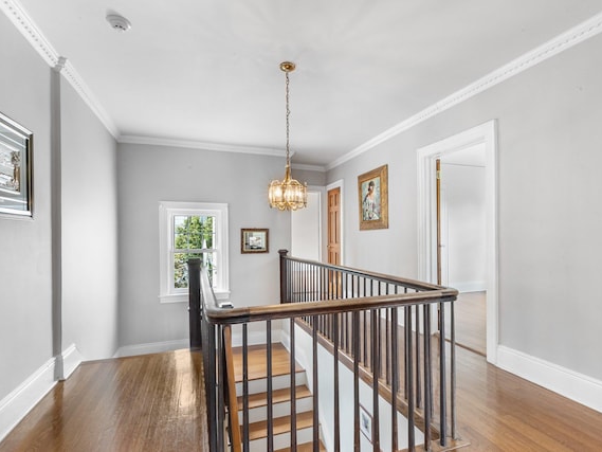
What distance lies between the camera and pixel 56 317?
2.31 metres

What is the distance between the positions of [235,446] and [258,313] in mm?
595

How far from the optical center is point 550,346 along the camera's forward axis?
2.34 m

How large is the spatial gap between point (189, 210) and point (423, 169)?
330 cm

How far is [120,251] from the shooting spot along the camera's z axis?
14.1ft

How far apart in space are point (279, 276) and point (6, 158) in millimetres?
3737

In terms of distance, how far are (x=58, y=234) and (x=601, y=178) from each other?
12.7ft

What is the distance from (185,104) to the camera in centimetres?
331

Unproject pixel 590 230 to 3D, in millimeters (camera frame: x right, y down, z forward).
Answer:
(1992, 29, 2126)

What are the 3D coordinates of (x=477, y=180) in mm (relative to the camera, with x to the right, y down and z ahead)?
(3665, -943, 6420)

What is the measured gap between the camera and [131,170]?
438cm

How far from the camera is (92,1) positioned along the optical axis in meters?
1.85

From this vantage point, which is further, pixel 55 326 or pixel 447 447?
pixel 55 326

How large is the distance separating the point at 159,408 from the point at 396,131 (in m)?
3.83

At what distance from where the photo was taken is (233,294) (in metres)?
4.79

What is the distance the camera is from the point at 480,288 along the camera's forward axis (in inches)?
250

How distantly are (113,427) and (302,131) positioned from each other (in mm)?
3604

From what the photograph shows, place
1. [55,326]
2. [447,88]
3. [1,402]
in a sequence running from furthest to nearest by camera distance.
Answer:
[447,88]
[55,326]
[1,402]

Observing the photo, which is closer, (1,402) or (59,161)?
(1,402)

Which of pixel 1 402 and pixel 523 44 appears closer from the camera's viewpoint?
pixel 1 402

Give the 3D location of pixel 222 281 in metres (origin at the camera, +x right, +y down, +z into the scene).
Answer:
(-1.20, 0.84, 4.74)

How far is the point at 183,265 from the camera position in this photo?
15.2 ft

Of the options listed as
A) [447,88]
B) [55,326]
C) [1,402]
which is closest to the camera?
[1,402]
